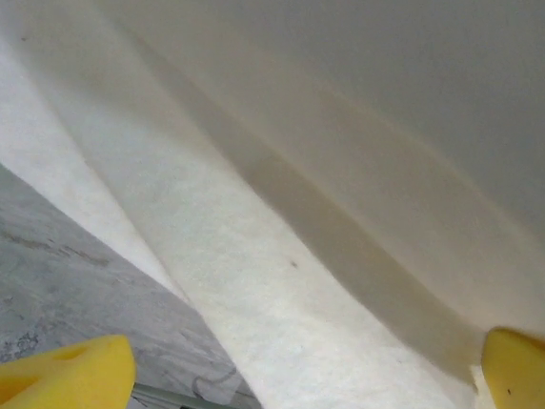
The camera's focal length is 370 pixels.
I need to point straight at the white cloth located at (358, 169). How much left/right, how much up/down, in m? Round it. Reply in plain English.
The end effector points straight at the white cloth after shifting 0.01 metres right and 0.05 metres up.
I want to know how far the white cloth is from the camera. (in m) Round it. Reply in plain English.
The estimated depth of the white cloth from the camera is 0.08 metres.
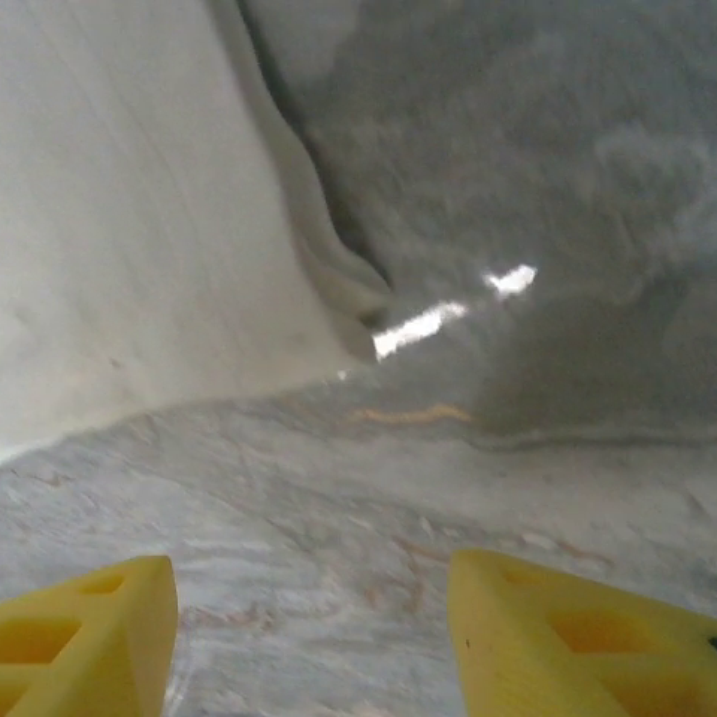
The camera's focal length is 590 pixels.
I need to point straight at the fabric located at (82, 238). How much left/right, how much up/down, in m? Round it. Reply in plain English.
The end effector points straight at the fabric after shifting 0.04 metres left and 0.05 metres up.
I want to know how far the fabric is from the camera. (in m) Round it. Reply in plain English.
The estimated depth of the fabric from the camera is 0.09 metres.
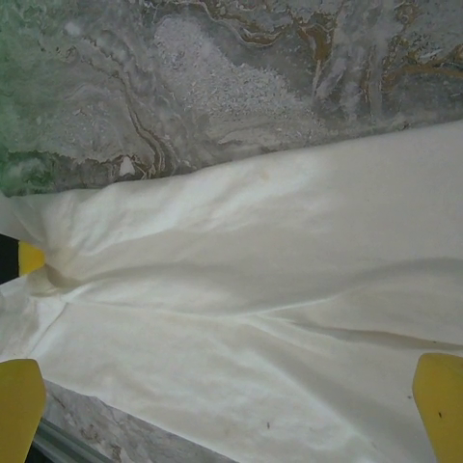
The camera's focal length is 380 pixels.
I want to know how far the white cloth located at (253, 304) is from the camera. (in m) Round it. Reply in plain English.
The estimated depth of the white cloth from the camera is 0.27 metres.
